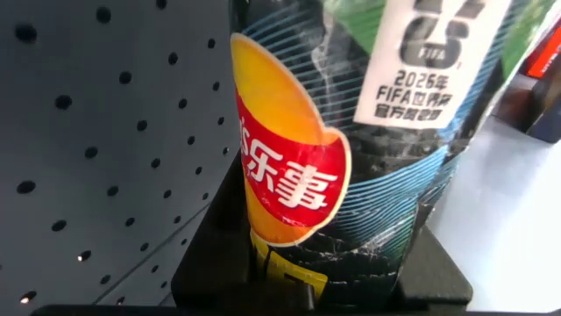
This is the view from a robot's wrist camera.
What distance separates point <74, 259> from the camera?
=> Depth: 13.9 centimetres.
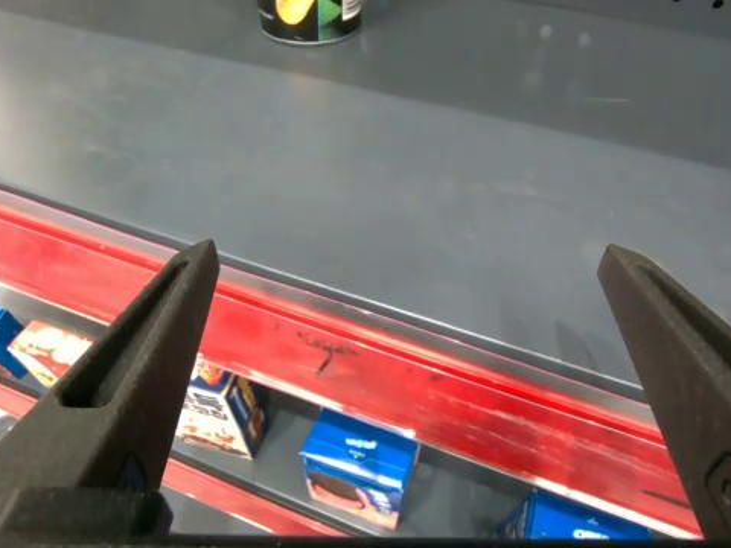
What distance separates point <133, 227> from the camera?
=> Depth: 19.9 centimetres.
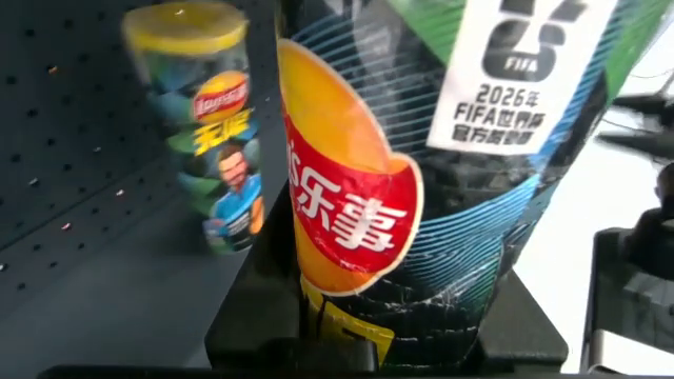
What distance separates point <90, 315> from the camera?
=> Depth: 28.9 centimetres.
